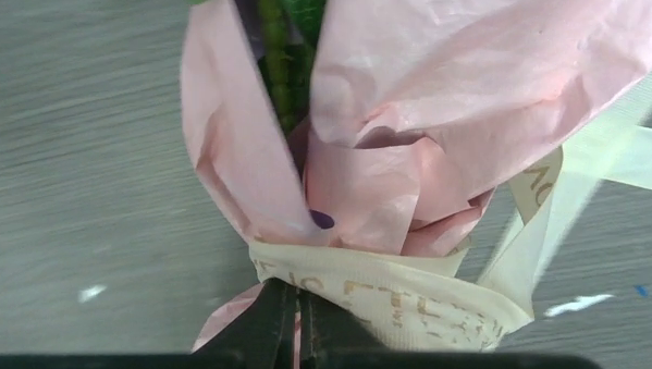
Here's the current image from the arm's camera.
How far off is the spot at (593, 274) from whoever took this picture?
I'd estimate 21.2 cm.
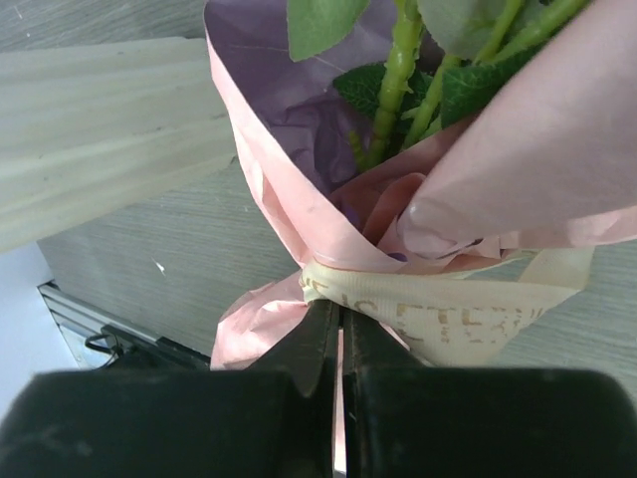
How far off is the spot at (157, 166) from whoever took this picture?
I'd estimate 22.8 cm.
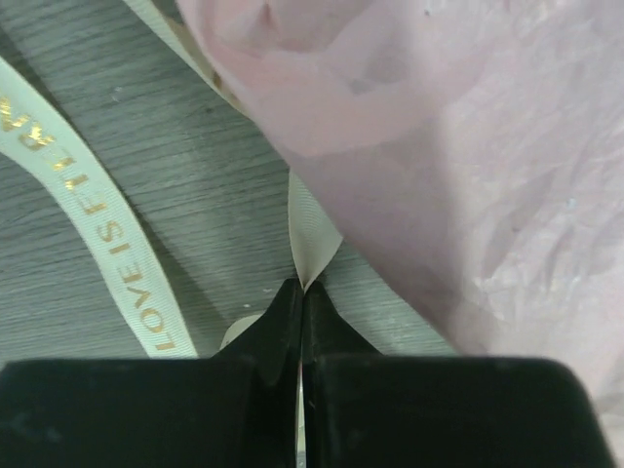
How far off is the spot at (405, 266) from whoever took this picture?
I'd estimate 7.9 cm.
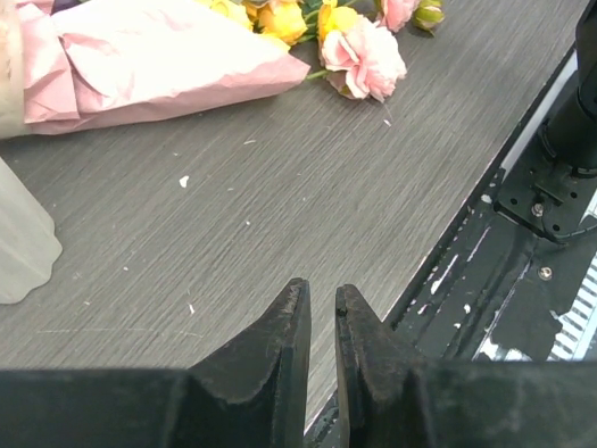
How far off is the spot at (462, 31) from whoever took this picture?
I'd estimate 50.1 cm.
